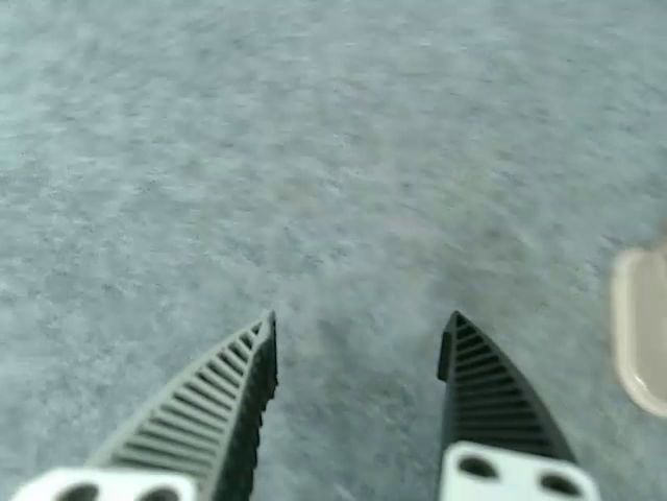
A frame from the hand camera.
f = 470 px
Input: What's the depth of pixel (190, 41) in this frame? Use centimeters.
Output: About 22.8 cm
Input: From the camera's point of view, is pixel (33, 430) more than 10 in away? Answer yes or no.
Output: No
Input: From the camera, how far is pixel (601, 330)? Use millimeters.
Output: About 193 mm
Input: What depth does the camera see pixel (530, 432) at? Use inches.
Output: About 3.3 in
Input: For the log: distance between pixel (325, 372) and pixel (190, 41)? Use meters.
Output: About 0.169 m
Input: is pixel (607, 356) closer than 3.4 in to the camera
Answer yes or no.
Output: No
